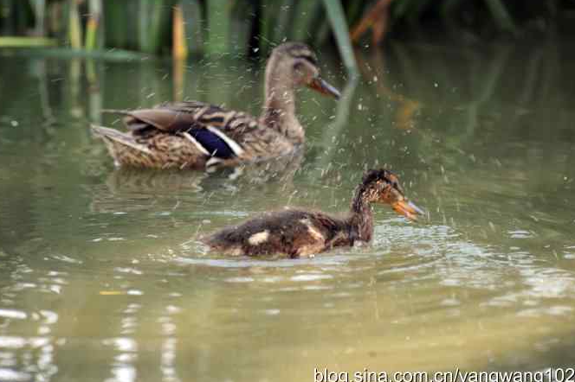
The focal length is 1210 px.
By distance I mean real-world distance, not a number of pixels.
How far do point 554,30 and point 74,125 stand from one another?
28.9 feet

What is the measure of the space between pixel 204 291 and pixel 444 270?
1.22m

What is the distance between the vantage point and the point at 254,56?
13216 millimetres

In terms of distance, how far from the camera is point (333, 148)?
9265mm

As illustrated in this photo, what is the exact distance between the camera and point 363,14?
46.4 feet

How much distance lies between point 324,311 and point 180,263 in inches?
41.4

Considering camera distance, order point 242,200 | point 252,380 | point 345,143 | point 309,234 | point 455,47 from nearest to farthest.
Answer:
1. point 252,380
2. point 309,234
3. point 242,200
4. point 345,143
5. point 455,47

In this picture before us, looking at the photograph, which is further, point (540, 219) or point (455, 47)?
point (455, 47)

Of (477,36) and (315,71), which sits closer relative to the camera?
(315,71)

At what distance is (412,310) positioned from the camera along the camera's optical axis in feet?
17.4

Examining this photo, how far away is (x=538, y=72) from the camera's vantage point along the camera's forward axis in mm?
13177

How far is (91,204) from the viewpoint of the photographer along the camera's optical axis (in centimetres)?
732

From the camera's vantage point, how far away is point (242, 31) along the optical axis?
42.3 feet

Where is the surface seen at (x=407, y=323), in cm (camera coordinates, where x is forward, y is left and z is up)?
(515, -51, -56)

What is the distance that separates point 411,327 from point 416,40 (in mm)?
10760

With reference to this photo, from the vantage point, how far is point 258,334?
4985 millimetres

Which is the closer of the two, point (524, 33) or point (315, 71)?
point (315, 71)

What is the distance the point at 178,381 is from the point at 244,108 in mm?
6461

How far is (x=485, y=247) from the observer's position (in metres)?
6.41

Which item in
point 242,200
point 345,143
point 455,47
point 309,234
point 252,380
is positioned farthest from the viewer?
point 455,47

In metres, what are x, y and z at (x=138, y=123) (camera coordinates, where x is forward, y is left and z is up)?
(8.85, 1.09, 0.50)

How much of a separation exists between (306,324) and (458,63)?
9.10 meters

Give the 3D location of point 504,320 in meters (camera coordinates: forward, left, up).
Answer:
(5.20, -0.93, -0.56)
